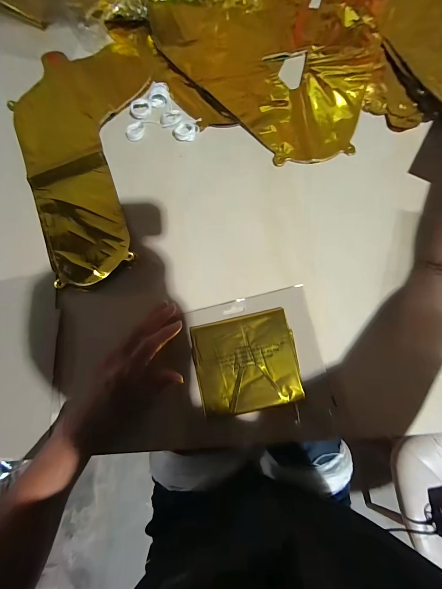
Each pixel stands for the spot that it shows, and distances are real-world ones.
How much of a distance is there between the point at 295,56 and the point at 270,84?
6.6 cm

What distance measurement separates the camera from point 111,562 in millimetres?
1014

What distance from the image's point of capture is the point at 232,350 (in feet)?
1.09

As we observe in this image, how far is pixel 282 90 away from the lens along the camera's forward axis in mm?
403

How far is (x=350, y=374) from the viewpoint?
32.6 cm

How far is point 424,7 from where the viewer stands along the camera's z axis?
1.457 feet

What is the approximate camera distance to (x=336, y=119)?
0.38 meters

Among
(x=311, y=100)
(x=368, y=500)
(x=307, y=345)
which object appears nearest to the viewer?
(x=307, y=345)

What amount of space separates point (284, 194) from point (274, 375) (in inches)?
10.18

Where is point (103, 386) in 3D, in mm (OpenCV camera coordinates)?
(-129, 101, 276)

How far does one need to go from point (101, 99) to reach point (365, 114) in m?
0.43

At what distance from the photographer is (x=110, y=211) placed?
379 millimetres

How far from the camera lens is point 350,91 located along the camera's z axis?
0.40 meters

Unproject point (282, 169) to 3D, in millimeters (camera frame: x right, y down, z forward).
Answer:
(93, -188, 381)

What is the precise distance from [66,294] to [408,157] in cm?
54.0

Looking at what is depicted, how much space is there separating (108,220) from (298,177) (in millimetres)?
292

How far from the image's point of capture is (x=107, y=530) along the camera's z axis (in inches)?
41.58

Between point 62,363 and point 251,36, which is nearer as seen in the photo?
point 62,363

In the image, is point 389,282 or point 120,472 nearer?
point 389,282

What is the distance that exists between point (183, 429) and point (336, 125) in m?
0.49

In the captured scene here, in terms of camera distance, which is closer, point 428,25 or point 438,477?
point 428,25

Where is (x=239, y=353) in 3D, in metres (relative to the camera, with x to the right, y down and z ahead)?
(0.024, 0.077, 0.330)

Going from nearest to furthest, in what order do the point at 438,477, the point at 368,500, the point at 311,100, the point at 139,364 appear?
1. the point at 139,364
2. the point at 311,100
3. the point at 438,477
4. the point at 368,500
